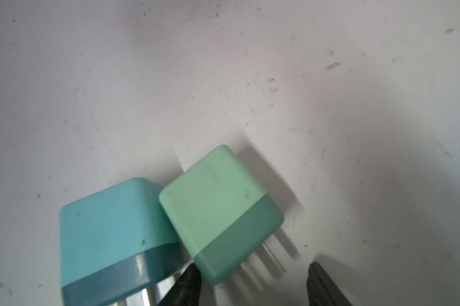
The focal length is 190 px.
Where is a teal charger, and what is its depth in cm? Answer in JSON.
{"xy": [120, 251], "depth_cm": 7.5}
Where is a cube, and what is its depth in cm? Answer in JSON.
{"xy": [223, 212], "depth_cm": 8.1}
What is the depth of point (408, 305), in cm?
9.4
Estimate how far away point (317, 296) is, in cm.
7.9
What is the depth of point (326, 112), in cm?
12.2
